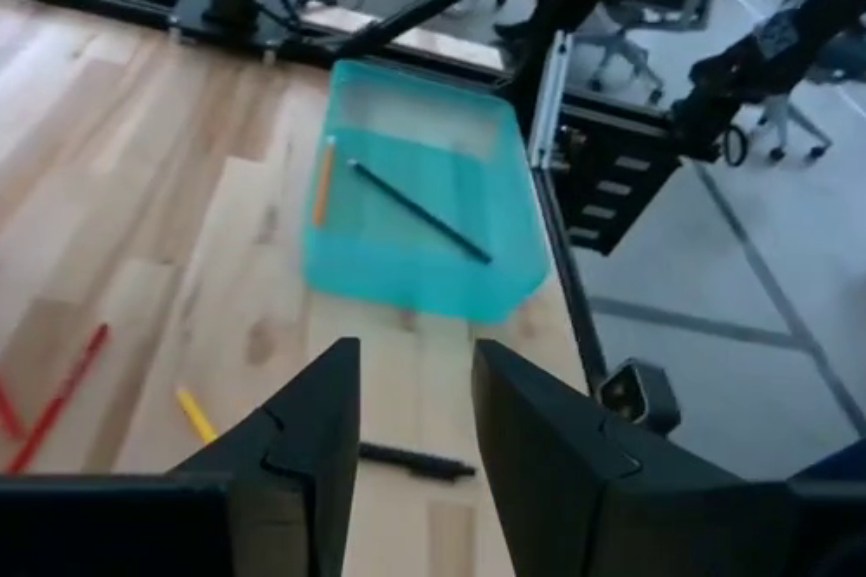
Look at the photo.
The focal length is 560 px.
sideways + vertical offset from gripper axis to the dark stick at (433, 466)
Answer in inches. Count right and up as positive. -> [+1.0, -7.1]
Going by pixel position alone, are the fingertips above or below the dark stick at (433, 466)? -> above
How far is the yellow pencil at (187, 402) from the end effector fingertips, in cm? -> 27.3
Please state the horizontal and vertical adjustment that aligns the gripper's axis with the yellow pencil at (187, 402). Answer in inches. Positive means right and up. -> [-5.0, -5.5]
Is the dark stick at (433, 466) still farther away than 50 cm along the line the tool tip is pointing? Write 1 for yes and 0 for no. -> 0
